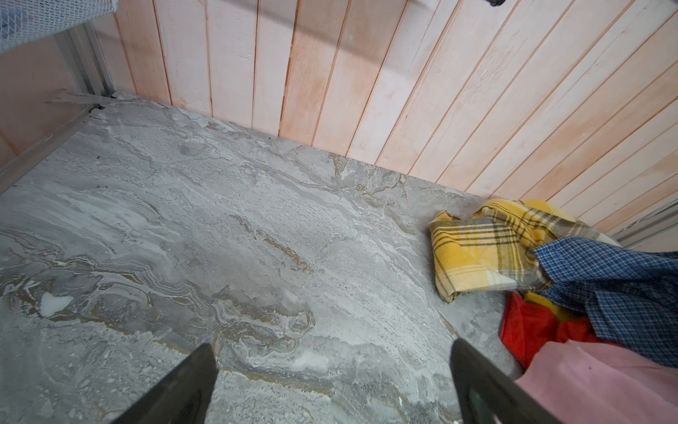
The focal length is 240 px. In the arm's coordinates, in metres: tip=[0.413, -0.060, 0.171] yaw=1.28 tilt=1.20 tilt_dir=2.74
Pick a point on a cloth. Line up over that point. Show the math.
Cloth: at (596, 270)
Spot straight below the gripper: (279, 402)
Offset right in the image ≈ 0.332 m
Offset up in the image ≈ 0.112 m
Image right, in the arm's axes = (cos(yaw), sin(yaw)) = (cos(1.28), sin(1.28)) = (0.287, 0.958)
Image up, in the arm's axes = (-sin(yaw), cos(yaw)) = (-0.958, 0.287)
Move = offset right · image right + offset up · image up = 0.332 · (0.287, 0.958) + 0.112 · (-0.958, 0.287) = (-0.012, 0.350) m
Goal = tip + move = (0.413, -0.060) + (-0.012, 0.350) = (0.401, 0.290) m
Distance to move = √((-0.012)² + 0.350²) = 0.350 m
Lined up to begin with (within 0.02 m)? 0.350 ≥ 0.02, so no
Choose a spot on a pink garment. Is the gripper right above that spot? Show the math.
Pink garment: at (596, 383)
Spot straight below the gripper: (279, 402)
Offset right in the image ≈ 0.261 m
Offset up in the image ≈ 0.009 m
Image right, in the arm's axes = (cos(yaw), sin(yaw)) = (cos(1.28), sin(1.28)) = (0.287, 0.958)
Image up, in the arm's axes = (-sin(yaw), cos(yaw)) = (-0.958, 0.287)
Move = offset right · image right + offset up · image up = 0.261 · (0.287, 0.958) + 0.009 · (-0.958, 0.287) = (0.066, 0.253) m
Goal = tip + move = (0.413, -0.060) + (0.066, 0.253) = (0.479, 0.193) m
Distance to move = √(0.066² + 0.253²) = 0.261 m
Lined up (within 0.02 m)? 0.261 ≥ 0.02, so no
